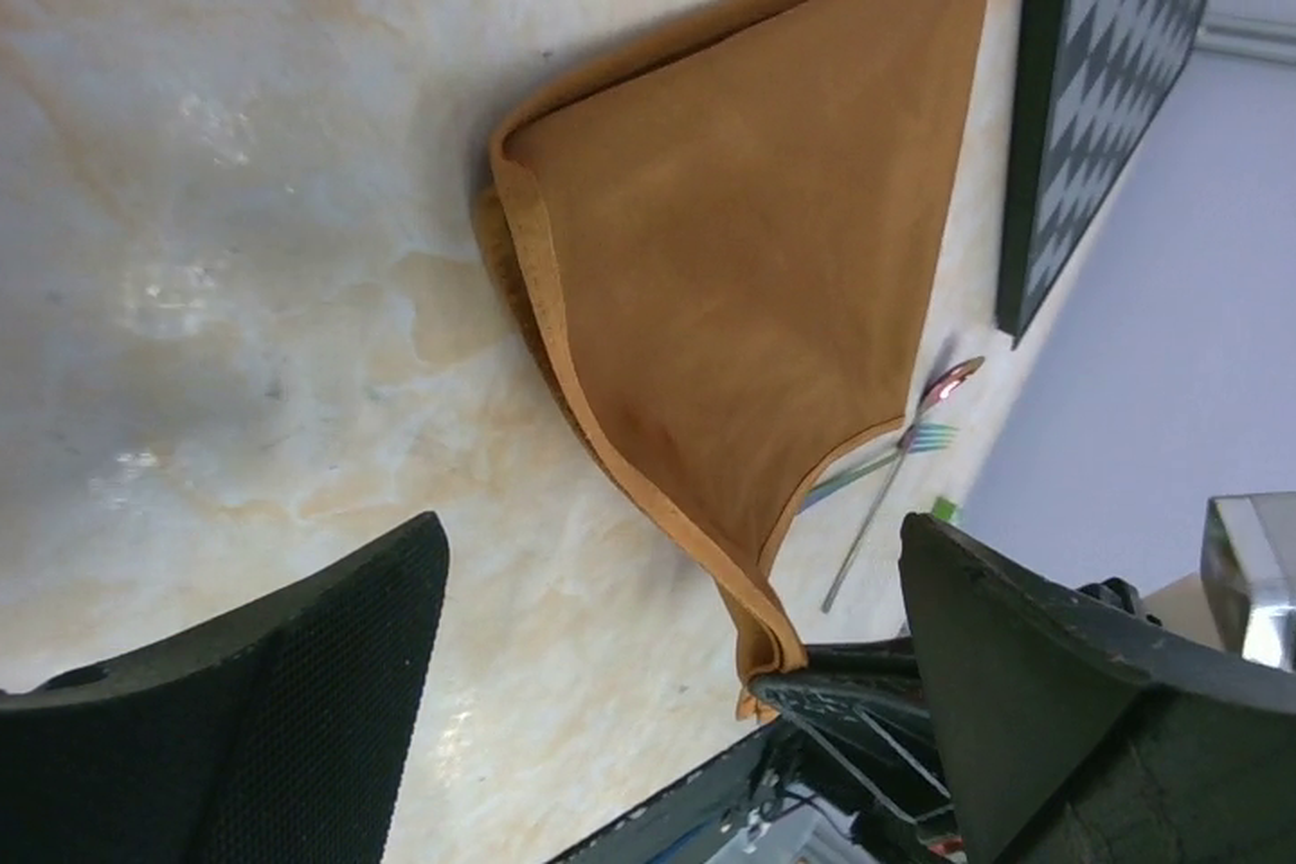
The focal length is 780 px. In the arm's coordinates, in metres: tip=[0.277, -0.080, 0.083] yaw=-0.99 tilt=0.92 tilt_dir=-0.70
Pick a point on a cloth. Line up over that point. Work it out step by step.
Cloth: at (710, 215)
Going straight down, the gripper lands at: (439, 401)
Offset right in the image ~ 0.092 m
Offset up in the image ~ 0.020 m
Image right, in the arm's axes = (cos(yaw), sin(yaw)) = (cos(-0.99), sin(-0.99)) = (0.549, -0.836)
Image up, in the arm's axes = (-sin(yaw), cos(yaw)) = (0.836, 0.549)
Move = offset right * image right + offset up * image up = 0.092 * (0.549, -0.836) + 0.020 * (0.836, 0.549) = (0.067, -0.066) m
Target = tip + move = (0.277, -0.080) + (0.067, -0.066) = (0.344, -0.146) m
Length of the move = sqrt(0.067**2 + (-0.066)**2) = 0.094 m
Lined up already (within 0.02 m)? 0.094 >= 0.02, so no
